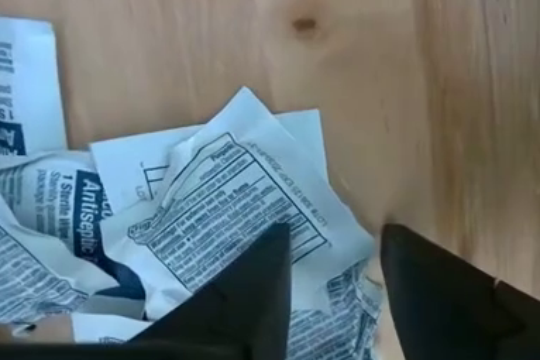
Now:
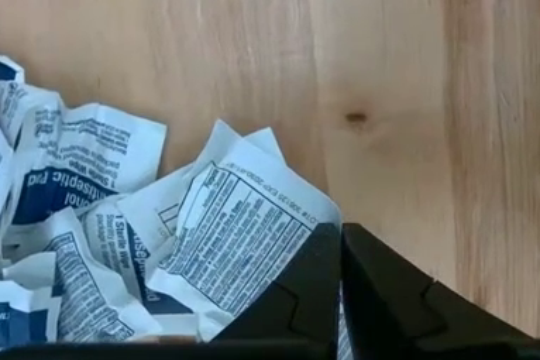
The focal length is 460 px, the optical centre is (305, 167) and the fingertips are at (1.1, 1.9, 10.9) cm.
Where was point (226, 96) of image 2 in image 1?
[139, 1]
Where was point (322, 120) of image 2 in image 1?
[263, 30]
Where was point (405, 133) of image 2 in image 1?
[367, 42]
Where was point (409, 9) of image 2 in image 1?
out of view
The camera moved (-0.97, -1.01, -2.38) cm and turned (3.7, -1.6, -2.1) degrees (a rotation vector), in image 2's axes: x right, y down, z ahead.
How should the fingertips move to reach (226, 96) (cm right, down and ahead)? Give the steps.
Match in image 1: (139, 1)
Lens distortion: small
Without the rotation = (139, 1) rotated by (-3.7, 1.6, 2.1) degrees = (162, 30)
Parallax in y = 30 - 96 = -66 px
Pixels from centre = 30 - 167 = -137 px
Depth = (focal length * move down - pixels from centre * move ahead) / parallax = (460 * (-1.01) - (-137) * (-2.38)) / (-66) = (-464.6 - 326.06) / (-66) = -790.66 / (-66) = 12.0 cm
Right of the camera = (x - centre x) * depth / focal length = (226 - 305) * 12.0 / 460 = -2.1 cm
Down from the camera = (y - centre y) * depth / focal length = (96 - 167) * 12.0 / 460 = -1.9 cm
From the fingertips = (right, down, depth) - fingertips = (-2.1, -1.9, 12.0) - (1.1, 1.9, 10.9) = (-3.2, -3.8, 1.1) cm
Between the fingers? no
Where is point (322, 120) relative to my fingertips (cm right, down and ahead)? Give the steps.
Match in image 1: (263, 30)
Lens distortion: small
Without the rotation = (263, 30) rotated by (-3.7, 1.6, 2.1) degrees = (281, 61)
Parallax in y = 61 - 120 = -59 px
Pixels from centre = 61 - 167 = -106 px
Depth = (focal length * move down - pixels from centre * move ahead) / parallax = (460 * (-1.01) - (-106) * (-2.38)) / (-59) = (-464.6 - 252.28) / (-59) = -716.88 / (-59) = 12.2 cm
Right of the camera = (x - centre x) * depth / focal length = (322 - 305) * 12.2 / 460 = 0.5 cm
Down from the camera = (y - centre y) * depth / focal length = (120 - 167) * 12.2 / 460 = -1.2 cm
From the fingertips = (right, down, depth) - fingertips = (0.5, -1.2, 12.2) - (1.1, 1.9, 10.9) = (-0.6, -3.1, 1.3) cm
Between the fingers? no
